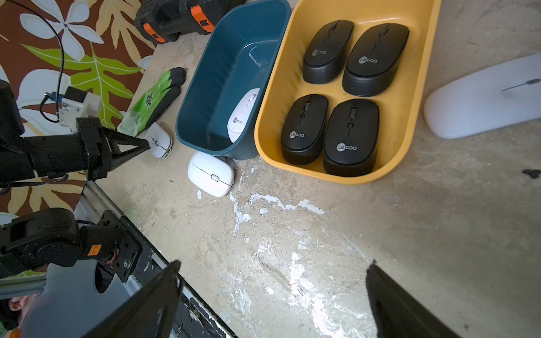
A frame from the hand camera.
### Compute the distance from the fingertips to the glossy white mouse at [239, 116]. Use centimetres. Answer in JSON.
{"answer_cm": 25.1}

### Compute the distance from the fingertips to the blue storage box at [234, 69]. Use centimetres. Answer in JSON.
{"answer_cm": 38.3}

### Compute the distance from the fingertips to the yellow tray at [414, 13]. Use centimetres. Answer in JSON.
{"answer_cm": 31.9}

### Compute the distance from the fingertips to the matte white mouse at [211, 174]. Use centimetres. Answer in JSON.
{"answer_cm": 24.2}

